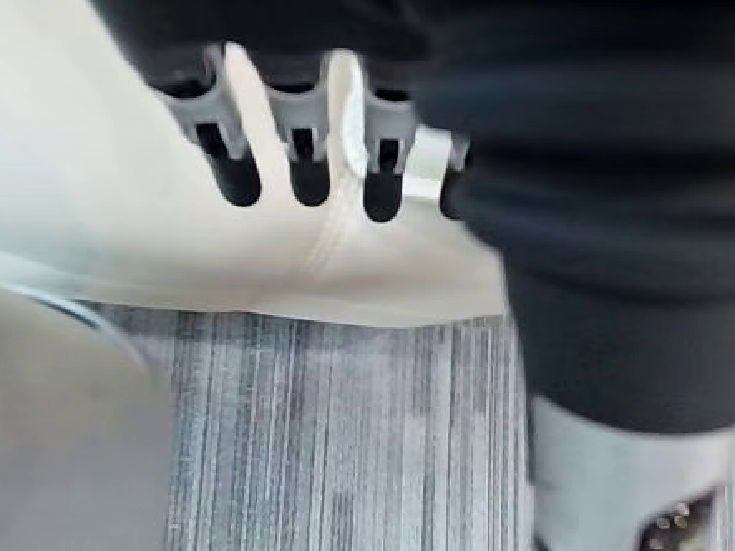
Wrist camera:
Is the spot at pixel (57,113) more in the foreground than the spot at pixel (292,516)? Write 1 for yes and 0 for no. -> 1
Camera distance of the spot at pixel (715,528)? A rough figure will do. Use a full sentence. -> The picture puts the spot at pixel (715,528) at a depth of 31 inches.
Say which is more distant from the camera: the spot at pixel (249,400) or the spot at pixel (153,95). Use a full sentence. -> Of the pair the spot at pixel (249,400) and the spot at pixel (153,95), the one farther out is the spot at pixel (249,400).
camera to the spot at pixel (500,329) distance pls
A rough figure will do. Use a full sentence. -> Looking through the camera, the spot at pixel (500,329) is about 28 inches away.
